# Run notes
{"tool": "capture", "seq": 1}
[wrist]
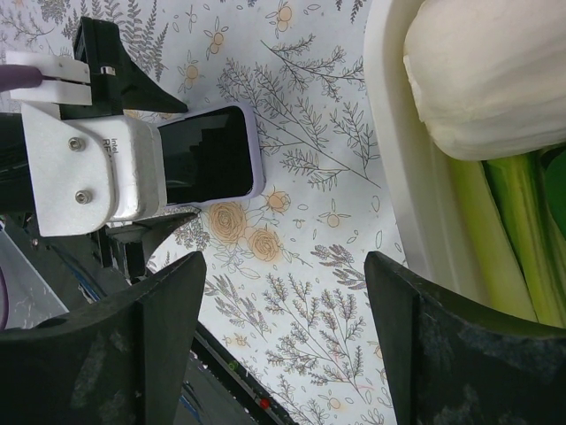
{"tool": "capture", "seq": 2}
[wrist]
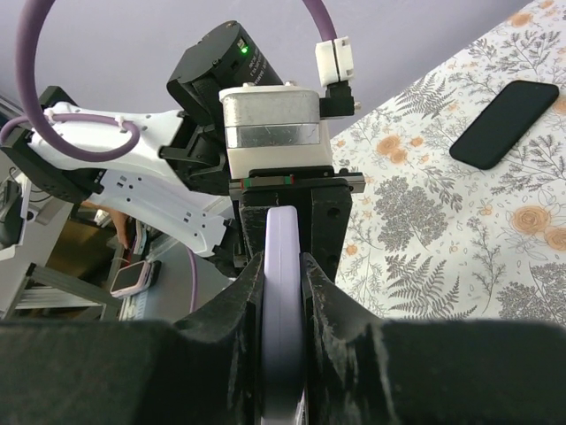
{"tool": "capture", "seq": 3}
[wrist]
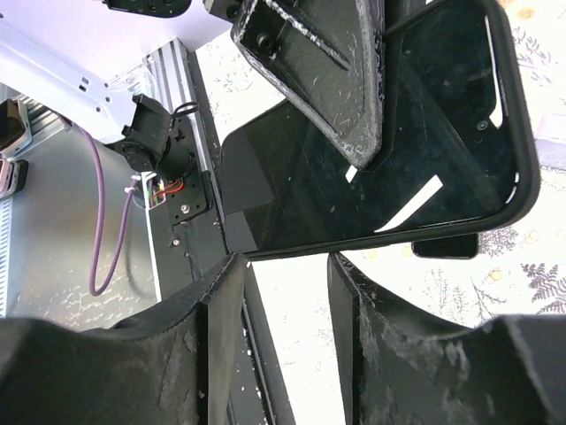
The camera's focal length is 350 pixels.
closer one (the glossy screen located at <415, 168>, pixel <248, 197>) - the glossy screen located at <415, 168>
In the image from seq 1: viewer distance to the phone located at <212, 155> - 11 inches
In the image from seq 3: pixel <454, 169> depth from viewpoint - 4 inches
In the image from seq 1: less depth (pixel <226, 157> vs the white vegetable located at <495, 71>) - the white vegetable located at <495, 71>
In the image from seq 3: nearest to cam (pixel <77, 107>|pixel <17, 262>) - pixel <77, 107>
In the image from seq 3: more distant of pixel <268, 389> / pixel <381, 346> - pixel <268, 389>
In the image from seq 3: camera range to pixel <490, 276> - 15 inches
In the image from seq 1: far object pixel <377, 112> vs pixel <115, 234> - pixel <115, 234>
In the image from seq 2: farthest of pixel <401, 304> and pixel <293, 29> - pixel <293, 29>
